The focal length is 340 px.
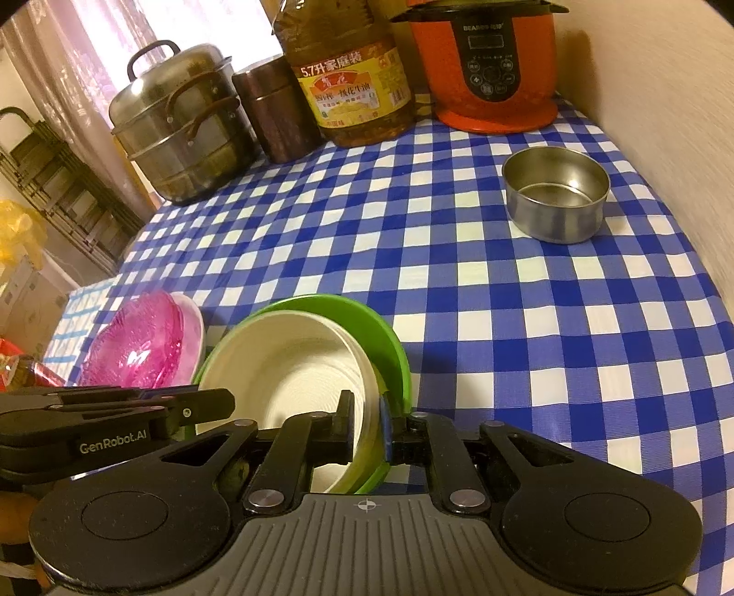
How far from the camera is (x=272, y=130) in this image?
533mm

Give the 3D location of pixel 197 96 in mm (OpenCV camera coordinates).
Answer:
(-288, -380, 446)

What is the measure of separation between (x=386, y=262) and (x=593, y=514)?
0.311m

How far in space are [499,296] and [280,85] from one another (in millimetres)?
490

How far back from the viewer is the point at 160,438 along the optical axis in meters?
0.129

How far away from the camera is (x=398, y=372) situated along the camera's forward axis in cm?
16.5

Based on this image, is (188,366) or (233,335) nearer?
(233,335)

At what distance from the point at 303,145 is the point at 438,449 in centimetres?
60.7

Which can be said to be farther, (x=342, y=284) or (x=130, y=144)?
(x=130, y=144)

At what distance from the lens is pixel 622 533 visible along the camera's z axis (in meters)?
0.038

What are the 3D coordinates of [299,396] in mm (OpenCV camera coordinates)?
(-39, 48, 201)

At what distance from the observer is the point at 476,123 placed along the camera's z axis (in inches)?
16.94

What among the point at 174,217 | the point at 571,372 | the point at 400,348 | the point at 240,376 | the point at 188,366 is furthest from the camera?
the point at 174,217

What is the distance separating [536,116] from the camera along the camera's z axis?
0.397 m

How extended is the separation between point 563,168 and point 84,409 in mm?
443

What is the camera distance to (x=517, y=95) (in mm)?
362

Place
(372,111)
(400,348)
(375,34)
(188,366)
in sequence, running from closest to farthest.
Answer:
(400,348) < (188,366) < (375,34) < (372,111)

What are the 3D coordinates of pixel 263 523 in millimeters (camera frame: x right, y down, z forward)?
(-17, 35, 49)

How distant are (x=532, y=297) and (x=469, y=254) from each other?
3.06 inches

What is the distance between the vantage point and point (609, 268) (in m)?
0.254

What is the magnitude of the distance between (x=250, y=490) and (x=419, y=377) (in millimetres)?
210

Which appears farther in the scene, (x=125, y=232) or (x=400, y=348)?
(x=125, y=232)

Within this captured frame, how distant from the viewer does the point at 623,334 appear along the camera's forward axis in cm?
21.8
